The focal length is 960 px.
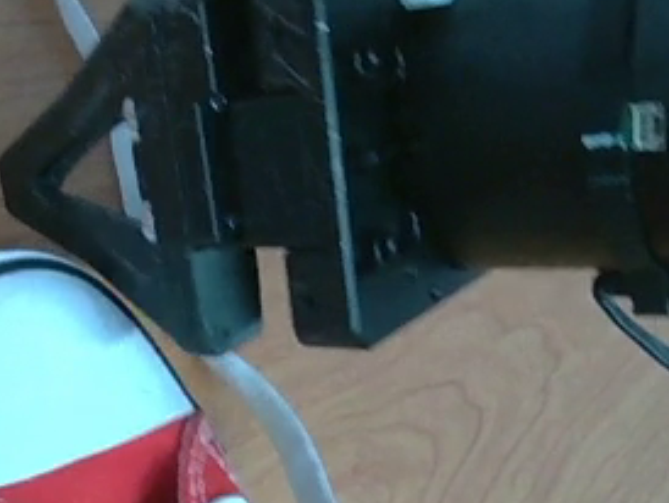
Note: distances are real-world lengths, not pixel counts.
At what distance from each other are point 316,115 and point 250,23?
23 mm

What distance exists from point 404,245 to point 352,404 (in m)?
0.118

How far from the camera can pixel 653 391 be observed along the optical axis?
0.414 meters

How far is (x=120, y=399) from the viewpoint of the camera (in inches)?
7.49

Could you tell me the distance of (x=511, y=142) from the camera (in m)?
0.168

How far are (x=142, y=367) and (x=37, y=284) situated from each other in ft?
0.095

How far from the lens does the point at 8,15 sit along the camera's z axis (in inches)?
10.22

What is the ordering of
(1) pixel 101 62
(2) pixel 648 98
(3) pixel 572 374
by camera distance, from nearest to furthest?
(2) pixel 648 98
(1) pixel 101 62
(3) pixel 572 374

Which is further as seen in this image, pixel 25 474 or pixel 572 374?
pixel 572 374

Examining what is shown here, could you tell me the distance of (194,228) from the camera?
0.564 feet

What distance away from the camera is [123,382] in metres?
0.193

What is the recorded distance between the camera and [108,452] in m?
0.184

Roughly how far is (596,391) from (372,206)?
242 millimetres

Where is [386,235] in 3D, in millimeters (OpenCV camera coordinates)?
(9, -2, 175)

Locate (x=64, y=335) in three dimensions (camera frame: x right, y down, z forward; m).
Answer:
(-0.054, 0.017, 0.187)

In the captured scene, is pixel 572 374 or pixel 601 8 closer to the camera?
pixel 601 8

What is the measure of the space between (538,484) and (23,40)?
0.721 ft

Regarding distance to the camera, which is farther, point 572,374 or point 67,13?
point 572,374

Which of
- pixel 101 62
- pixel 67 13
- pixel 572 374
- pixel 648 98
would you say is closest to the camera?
pixel 648 98

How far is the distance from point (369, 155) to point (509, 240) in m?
0.029

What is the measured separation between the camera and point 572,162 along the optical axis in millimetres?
164

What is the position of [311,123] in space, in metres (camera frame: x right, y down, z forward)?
(-0.004, -0.021, 0.161)

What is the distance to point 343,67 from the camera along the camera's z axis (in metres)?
0.162
